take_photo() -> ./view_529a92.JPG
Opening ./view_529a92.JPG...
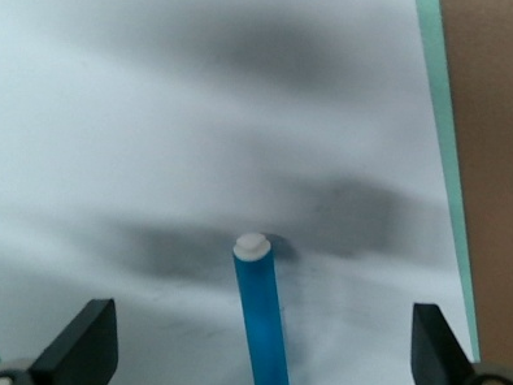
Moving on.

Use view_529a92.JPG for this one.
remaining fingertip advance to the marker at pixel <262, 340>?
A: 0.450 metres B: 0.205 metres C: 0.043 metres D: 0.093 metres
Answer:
C
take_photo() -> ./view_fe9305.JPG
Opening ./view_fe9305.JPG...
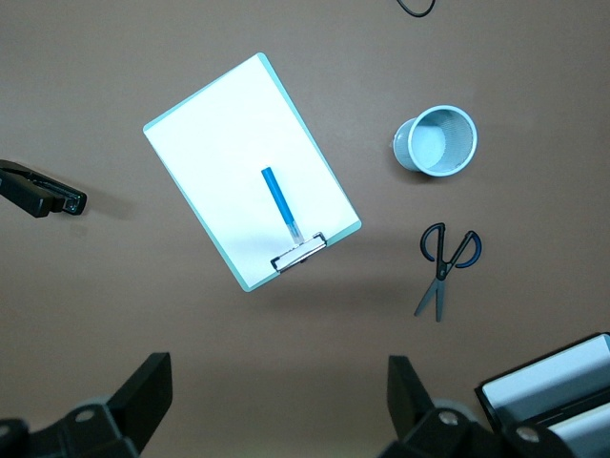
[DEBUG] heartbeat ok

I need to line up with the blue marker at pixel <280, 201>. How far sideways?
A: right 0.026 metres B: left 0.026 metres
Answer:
B
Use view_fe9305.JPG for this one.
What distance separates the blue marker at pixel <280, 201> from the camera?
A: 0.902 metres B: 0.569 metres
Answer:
B
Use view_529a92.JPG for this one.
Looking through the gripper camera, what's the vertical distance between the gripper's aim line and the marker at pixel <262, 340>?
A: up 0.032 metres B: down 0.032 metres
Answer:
B
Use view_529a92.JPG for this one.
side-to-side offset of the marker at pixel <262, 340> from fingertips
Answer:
left 0.005 metres
